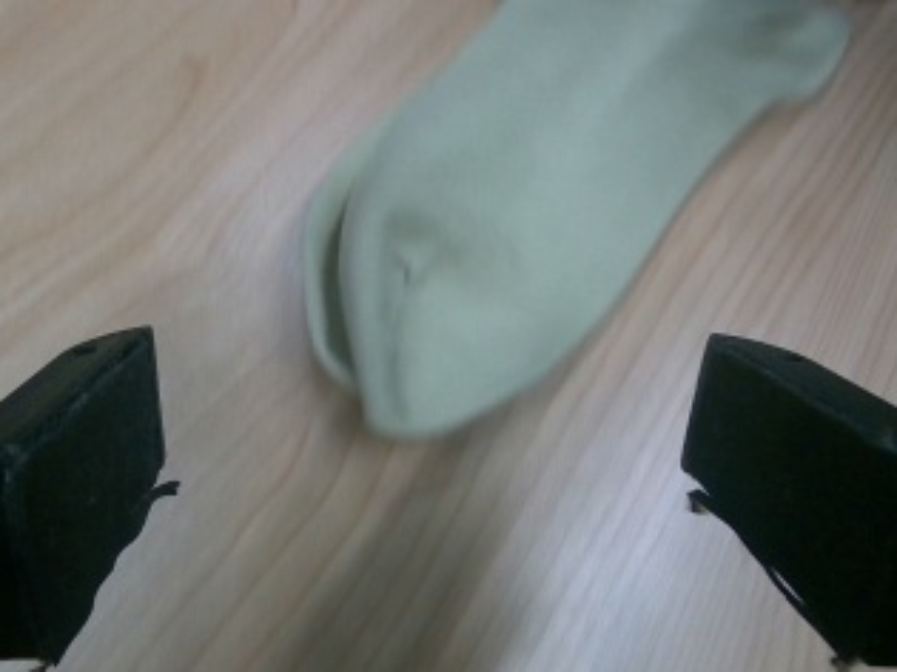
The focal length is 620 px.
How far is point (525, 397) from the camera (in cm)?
15.0
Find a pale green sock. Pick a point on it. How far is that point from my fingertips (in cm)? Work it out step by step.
Where the fingertips would meet: at (420, 383), depth ≈ 11.4 cm
Pale green sock: at (491, 214), depth ≈ 16.7 cm
Forward = object depth - fingertip depth = 16.7 - 11.4 = 5.3 cm
Right of the fingertips ≈ 2.4 cm
Down from the fingertips ≈ -4.2 cm
Total distance = √(forward² + right² + down²) = √(5.3² + 2.4² + (-4.2)²) = 7.2 cm
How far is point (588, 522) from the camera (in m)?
0.140
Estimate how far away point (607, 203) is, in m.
0.170
